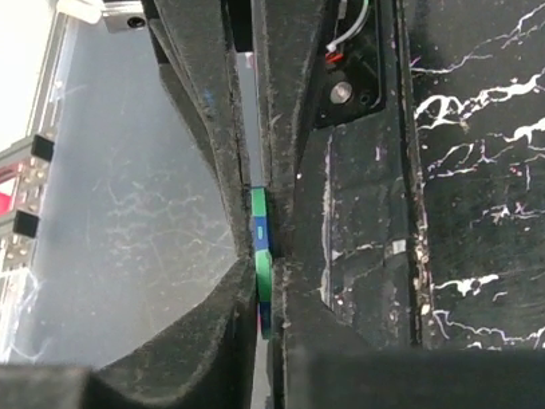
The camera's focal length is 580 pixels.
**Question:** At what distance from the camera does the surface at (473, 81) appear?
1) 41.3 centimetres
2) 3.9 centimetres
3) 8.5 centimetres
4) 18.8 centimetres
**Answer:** 1

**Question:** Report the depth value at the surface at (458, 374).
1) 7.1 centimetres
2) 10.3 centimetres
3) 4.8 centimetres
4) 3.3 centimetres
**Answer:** 4

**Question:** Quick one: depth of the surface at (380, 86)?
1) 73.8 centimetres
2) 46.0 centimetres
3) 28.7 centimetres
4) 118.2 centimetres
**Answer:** 2

